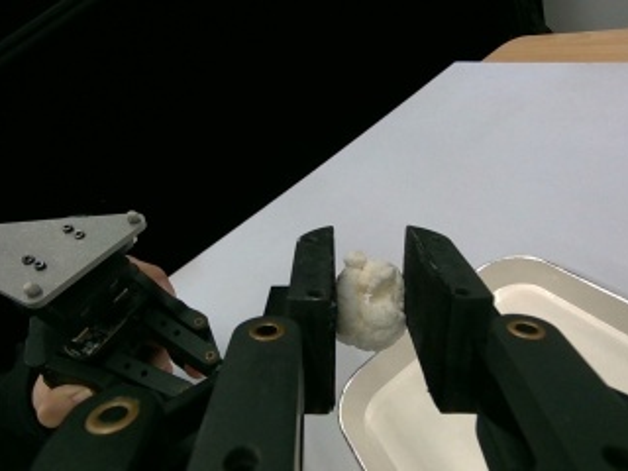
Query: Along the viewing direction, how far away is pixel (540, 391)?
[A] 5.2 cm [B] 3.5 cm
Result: [A] 5.2 cm
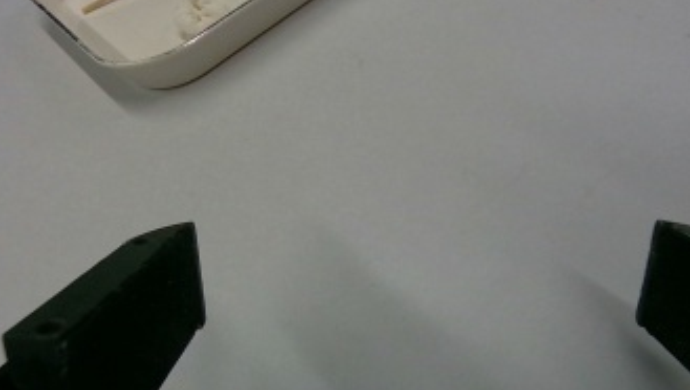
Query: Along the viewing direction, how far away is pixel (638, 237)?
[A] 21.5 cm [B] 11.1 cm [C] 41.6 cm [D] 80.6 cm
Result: [B] 11.1 cm
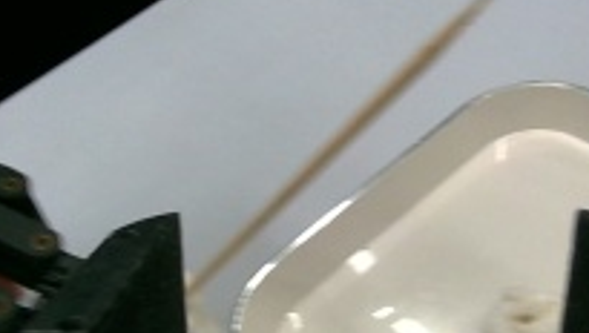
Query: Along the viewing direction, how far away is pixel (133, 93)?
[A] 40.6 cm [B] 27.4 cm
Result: [A] 40.6 cm
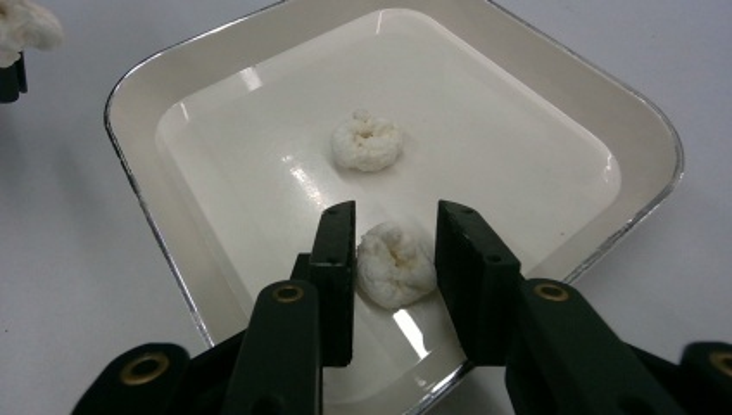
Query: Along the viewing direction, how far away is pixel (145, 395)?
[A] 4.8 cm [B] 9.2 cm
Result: [A] 4.8 cm
